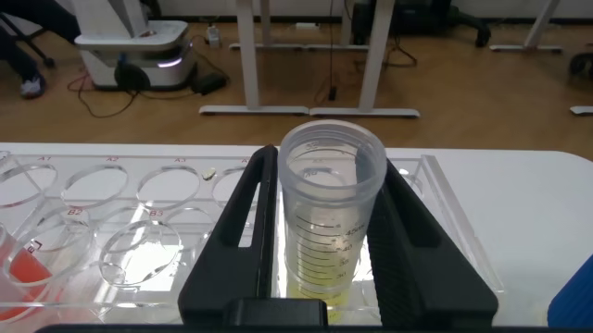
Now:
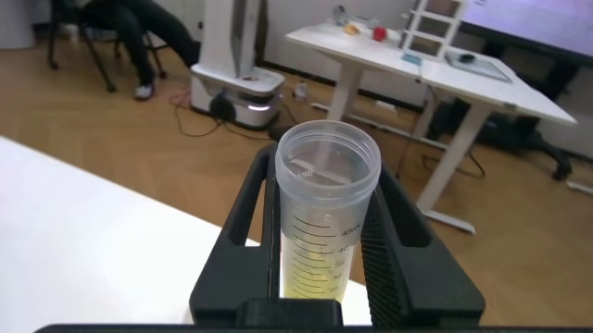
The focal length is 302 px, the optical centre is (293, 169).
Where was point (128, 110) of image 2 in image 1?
[21, 113]
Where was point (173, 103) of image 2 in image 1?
[73, 89]
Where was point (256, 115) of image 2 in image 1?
[170, 72]
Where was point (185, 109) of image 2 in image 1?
[90, 92]
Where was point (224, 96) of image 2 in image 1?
[126, 62]
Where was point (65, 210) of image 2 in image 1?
out of view
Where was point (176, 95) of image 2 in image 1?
[74, 80]
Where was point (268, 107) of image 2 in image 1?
[180, 60]
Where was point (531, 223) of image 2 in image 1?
[466, 92]
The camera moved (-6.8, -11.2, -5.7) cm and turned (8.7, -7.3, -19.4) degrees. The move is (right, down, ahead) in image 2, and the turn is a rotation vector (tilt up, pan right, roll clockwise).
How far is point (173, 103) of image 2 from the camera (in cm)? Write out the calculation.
Same point in image 1: (73, 89)
Lens distortion: small
With the camera's turn undone = (73, 89) rotated by (-8.7, 7.3, 19.4) degrees = (161, 85)
Shift in y = 85 - 103 = -18 px
Pixels from centre = 85 - 169 = -84 px
Depth = (focal length · move down - pixels from centre · move ahead) / shift = (302 · (-11.2) - (-84) · (-5.7)) / (-18) = (-3382.4 - 478.8) / (-18) = -3861.2 / (-18) = 214.5 cm
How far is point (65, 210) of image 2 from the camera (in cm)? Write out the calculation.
Same point in image 1: out of view, so can't triangulate
Estimated depth ≈ 34.9 cm
